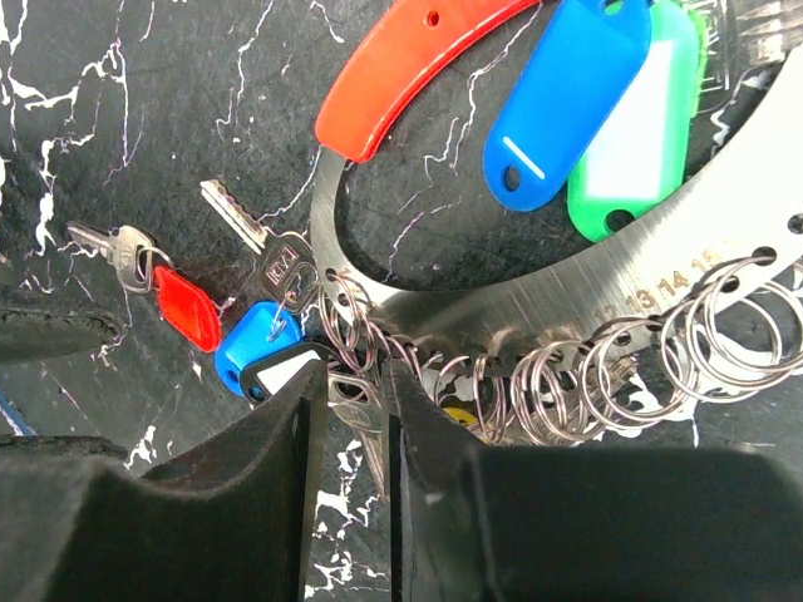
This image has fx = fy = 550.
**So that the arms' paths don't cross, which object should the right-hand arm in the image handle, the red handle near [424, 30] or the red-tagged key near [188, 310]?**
the red handle

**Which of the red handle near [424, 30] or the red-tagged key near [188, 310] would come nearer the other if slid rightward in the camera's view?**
the red-tagged key

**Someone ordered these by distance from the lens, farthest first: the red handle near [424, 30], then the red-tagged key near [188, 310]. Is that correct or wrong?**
wrong

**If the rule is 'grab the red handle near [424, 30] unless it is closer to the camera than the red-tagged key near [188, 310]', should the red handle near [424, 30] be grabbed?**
no

